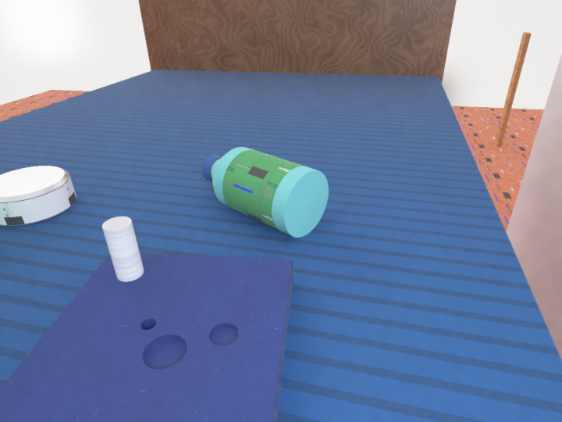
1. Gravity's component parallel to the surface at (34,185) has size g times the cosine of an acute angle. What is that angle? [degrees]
90 deg
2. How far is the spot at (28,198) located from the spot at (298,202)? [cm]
27 centimetres
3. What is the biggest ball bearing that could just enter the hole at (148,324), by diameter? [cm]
1 centimetre
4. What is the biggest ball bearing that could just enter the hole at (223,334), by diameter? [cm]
2 centimetres
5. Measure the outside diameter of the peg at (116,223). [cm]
2 centimetres
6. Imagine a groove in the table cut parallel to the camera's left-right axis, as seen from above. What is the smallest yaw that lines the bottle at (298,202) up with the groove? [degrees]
42 deg
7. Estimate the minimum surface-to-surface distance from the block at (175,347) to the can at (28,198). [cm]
13 centimetres
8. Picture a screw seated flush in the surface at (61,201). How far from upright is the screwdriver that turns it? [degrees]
90 deg
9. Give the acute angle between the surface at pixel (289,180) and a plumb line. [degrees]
61 deg
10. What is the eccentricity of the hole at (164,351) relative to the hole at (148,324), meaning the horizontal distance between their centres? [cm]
3 centimetres
